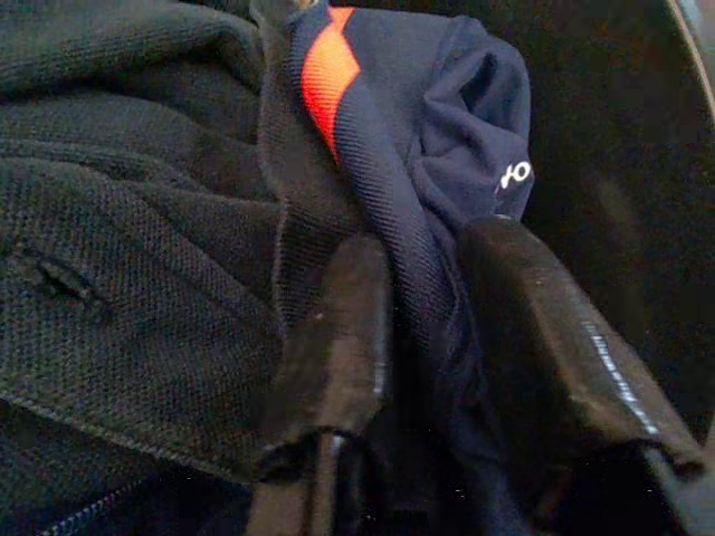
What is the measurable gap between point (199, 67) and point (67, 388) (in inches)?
3.21

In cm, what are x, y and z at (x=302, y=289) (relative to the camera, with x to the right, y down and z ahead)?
(-1.2, 0.5, 9.4)

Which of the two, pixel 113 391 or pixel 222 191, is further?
pixel 222 191

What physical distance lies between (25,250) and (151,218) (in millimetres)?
21

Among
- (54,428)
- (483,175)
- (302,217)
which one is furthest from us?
(483,175)

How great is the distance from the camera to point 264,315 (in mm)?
97

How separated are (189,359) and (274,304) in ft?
0.06

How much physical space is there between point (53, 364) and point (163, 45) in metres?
0.07

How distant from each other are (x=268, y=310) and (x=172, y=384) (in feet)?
0.08

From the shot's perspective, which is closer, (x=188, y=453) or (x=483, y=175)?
(x=188, y=453)

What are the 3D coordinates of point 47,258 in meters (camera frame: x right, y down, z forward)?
(-0.050, -0.001, 0.073)

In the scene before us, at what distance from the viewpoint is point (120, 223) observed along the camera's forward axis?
8.1 cm

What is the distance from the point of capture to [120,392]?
0.247 ft

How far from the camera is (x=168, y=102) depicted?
4.31 inches

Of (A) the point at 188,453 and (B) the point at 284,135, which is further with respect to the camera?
(B) the point at 284,135

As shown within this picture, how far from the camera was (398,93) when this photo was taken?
0.13m

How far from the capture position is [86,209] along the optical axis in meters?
0.08

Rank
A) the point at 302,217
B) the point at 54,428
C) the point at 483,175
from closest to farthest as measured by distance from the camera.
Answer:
the point at 54,428, the point at 302,217, the point at 483,175

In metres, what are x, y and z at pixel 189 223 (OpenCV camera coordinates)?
(-0.035, -0.008, 0.092)

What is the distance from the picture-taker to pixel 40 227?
2.86 inches

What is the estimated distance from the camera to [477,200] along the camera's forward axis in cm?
11.3

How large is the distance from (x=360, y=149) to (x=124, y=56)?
55 millimetres

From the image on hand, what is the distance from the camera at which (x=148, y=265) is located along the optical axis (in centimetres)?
8.4
